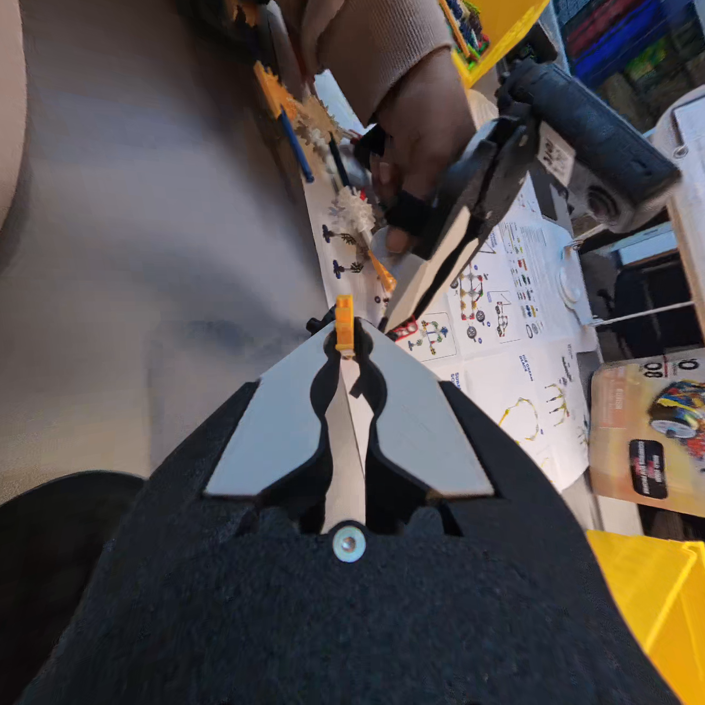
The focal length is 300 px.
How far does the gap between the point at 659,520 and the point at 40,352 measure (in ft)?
9.663

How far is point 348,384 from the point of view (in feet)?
0.753

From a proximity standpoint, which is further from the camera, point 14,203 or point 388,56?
point 388,56

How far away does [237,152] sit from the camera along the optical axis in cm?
21.5

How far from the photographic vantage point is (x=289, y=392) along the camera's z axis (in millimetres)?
91

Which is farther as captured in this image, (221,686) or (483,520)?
(483,520)

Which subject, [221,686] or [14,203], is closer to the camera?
[221,686]

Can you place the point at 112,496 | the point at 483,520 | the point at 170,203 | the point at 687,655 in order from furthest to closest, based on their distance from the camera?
the point at 687,655 > the point at 170,203 > the point at 112,496 > the point at 483,520

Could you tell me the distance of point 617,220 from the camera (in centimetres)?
17.3

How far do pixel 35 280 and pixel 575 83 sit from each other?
1.003 feet

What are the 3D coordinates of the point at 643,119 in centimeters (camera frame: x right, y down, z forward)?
(366.9, -293.8, 373.0)

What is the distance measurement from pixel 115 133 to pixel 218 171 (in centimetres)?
5.6

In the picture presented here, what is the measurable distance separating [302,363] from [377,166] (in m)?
0.204

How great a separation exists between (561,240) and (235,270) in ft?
1.872

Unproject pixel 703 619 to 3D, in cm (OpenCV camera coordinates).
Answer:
(37.6, 28.6, 31.7)

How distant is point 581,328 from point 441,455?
1.861ft

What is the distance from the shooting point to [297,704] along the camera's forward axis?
0.120 ft

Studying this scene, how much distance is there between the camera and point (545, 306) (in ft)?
1.431

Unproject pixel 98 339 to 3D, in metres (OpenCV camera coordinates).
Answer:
(-0.131, -0.007, 0.152)

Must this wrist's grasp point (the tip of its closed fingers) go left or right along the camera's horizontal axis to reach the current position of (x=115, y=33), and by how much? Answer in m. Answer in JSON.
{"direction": "left", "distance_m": 0.148}

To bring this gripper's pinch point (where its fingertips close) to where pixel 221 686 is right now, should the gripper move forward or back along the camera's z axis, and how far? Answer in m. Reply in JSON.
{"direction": "back", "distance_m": 0.115}

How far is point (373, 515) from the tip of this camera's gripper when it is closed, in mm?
152

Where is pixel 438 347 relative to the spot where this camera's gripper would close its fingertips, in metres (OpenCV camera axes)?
(0.086, 0.010, 0.142)

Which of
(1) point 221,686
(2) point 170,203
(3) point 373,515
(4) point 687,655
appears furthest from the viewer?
(4) point 687,655

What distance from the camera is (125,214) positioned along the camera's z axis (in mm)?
169

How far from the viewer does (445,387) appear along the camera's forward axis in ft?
0.306

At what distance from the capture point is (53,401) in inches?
5.46
